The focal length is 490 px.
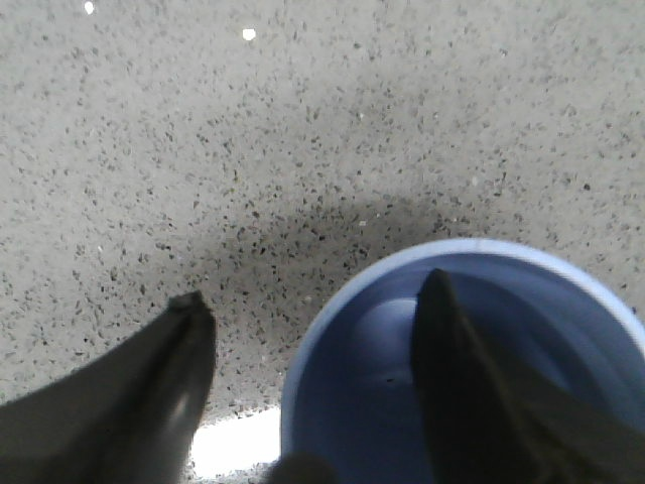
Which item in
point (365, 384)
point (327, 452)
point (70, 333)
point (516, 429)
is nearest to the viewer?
point (516, 429)

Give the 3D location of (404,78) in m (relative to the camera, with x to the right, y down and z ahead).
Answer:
(0.036, -0.063, 0.220)

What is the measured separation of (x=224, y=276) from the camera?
0.688ft

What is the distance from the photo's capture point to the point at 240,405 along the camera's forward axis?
20.2 centimetres

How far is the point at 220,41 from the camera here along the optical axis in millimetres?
226

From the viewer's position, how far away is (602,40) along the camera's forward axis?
0.717 ft

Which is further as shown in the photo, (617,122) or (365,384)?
(617,122)

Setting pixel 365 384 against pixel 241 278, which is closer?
pixel 365 384

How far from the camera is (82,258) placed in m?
0.213

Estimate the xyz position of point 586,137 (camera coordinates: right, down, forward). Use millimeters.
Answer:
(112, -35, 213)

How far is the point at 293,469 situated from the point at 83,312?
0.548 feet

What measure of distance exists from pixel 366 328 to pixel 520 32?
0.146m

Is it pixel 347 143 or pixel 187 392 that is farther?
pixel 347 143

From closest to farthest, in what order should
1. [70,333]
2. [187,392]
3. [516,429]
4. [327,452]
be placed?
1. [516,429]
2. [187,392]
3. [327,452]
4. [70,333]

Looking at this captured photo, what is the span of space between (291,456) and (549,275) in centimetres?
7.2

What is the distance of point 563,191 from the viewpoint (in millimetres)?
210

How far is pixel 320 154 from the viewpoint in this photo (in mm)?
216

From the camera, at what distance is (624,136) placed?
0.212m

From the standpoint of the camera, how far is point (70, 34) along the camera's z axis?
0.229m

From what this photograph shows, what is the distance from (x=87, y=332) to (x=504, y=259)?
0.570ft

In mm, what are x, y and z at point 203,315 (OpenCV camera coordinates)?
(-26, 20, 106)

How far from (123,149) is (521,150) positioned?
17.3 cm

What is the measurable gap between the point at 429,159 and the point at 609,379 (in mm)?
118
